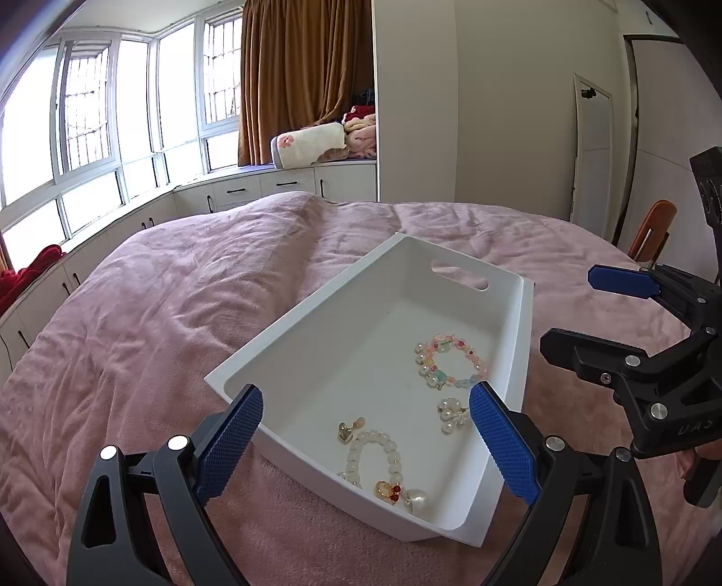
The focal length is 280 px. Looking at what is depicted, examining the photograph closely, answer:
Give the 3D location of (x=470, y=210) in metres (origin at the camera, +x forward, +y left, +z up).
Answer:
(0.752, -0.322, 0.304)

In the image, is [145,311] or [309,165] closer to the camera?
[145,311]

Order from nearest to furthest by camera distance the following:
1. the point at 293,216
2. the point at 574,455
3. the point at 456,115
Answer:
the point at 574,455 < the point at 293,216 < the point at 456,115

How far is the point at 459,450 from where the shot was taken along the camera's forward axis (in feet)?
0.730

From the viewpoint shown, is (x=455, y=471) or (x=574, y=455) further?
(x=455, y=471)

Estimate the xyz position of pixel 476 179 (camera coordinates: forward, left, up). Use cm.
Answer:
(126.9, -59.7, 70.2)

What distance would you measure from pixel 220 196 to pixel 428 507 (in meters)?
1.949

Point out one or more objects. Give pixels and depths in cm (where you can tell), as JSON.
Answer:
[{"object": "pastel bead bracelet", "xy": [449, 367]}, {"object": "white tray", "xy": [288, 333], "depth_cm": 19.7}, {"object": "white pearl bracelet", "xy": [377, 460]}, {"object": "orange chair", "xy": [649, 230]}, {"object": "gold heart earring", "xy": [349, 430], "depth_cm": 23.9}, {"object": "pink bedspread", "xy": [158, 306], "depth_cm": 40.9}]

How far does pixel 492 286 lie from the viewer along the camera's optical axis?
1.040 feet

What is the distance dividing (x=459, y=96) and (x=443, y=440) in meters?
1.460

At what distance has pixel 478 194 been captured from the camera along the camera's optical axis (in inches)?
52.02

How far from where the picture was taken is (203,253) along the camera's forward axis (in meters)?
0.535

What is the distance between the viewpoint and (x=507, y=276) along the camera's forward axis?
0.984ft

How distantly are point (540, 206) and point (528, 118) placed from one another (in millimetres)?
539

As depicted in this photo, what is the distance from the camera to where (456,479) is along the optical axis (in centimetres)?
19.4

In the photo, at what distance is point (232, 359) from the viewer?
169 millimetres

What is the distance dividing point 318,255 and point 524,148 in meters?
1.395

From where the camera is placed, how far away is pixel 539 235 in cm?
60.6
